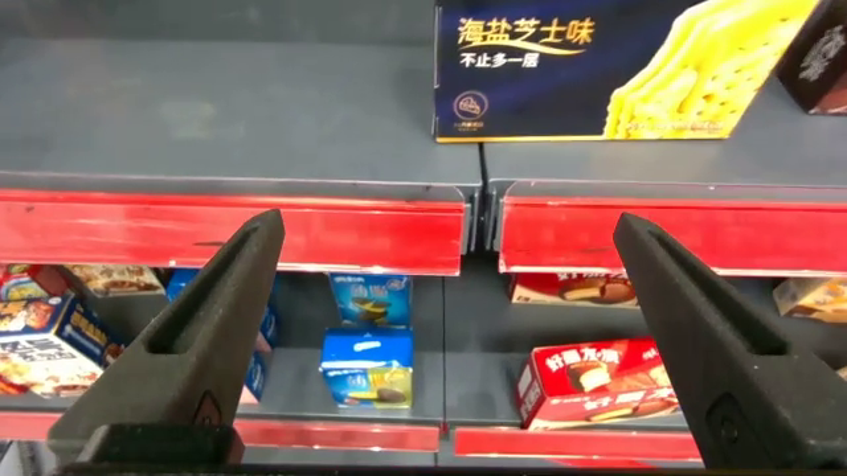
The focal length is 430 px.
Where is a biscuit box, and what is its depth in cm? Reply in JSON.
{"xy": [575, 70], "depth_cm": 20.0}
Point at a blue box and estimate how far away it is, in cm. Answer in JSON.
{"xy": [365, 358], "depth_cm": 45.1}
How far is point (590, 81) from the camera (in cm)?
20.4
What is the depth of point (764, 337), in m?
0.081
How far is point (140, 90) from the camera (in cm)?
27.1
